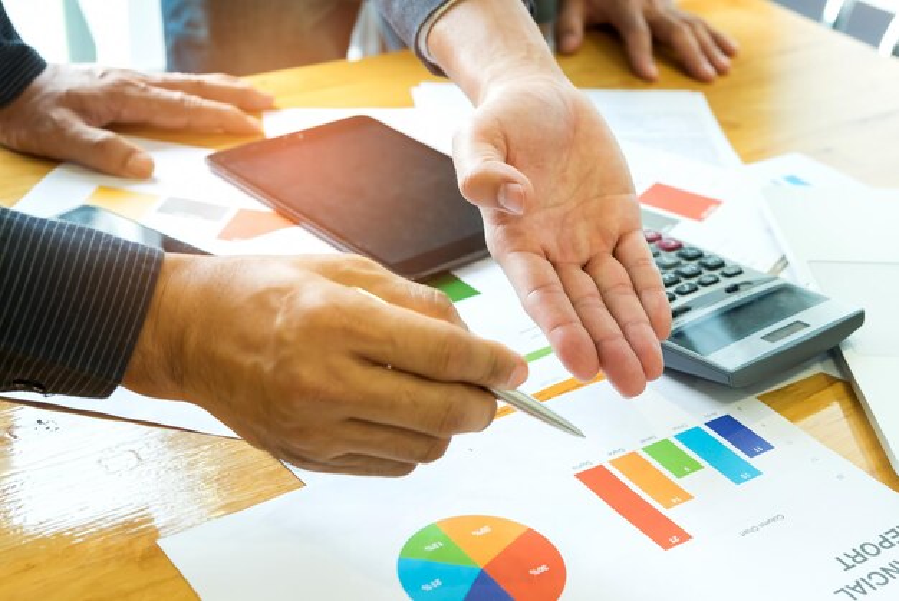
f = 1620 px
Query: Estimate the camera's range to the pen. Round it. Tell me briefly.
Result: Along the camera's viewing axis, the pen is 69 cm out.
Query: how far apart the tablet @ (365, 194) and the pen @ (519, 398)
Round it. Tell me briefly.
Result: The segment joining the tablet @ (365, 194) and the pen @ (519, 398) has a length of 27 cm.
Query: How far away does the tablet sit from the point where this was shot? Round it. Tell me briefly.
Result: Measured from the camera, the tablet is 92 cm away.
